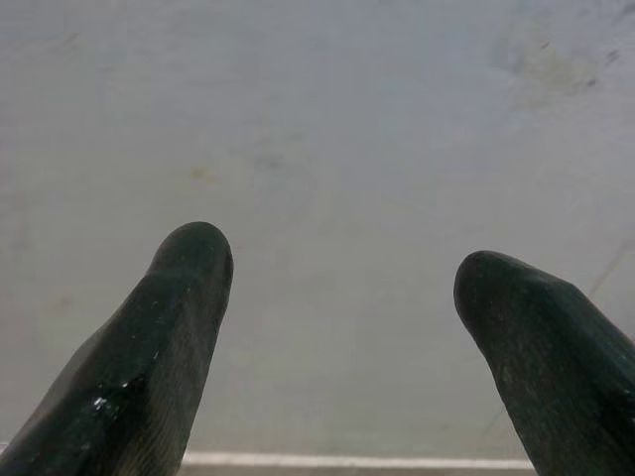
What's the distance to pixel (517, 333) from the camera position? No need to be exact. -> about 77 mm
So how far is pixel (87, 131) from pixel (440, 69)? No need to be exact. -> about 312 mm
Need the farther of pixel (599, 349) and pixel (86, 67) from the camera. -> pixel (86, 67)
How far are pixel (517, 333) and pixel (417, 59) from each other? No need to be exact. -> about 324 mm
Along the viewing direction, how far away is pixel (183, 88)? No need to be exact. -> about 334 mm
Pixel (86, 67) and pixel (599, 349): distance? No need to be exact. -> about 373 mm
